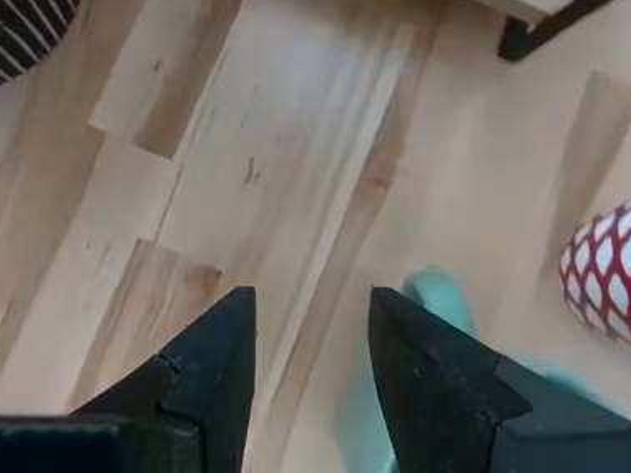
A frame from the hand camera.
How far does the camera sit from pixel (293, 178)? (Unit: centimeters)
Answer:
~26.4 cm
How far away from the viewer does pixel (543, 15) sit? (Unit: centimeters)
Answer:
~24.2 cm
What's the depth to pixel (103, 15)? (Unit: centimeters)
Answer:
~25.2 cm
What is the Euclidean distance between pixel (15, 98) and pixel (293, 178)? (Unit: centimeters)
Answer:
~13.9 cm
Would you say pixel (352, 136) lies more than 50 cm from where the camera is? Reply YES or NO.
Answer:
NO
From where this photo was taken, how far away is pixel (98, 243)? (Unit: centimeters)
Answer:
~24.7 cm
